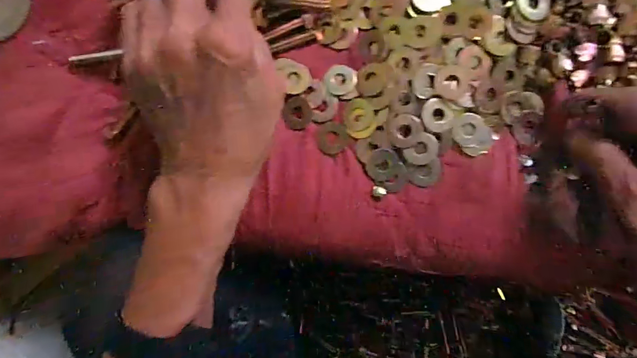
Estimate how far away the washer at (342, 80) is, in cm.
31.1
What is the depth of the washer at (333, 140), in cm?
31.2
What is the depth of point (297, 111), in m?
0.307
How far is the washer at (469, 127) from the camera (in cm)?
30.3
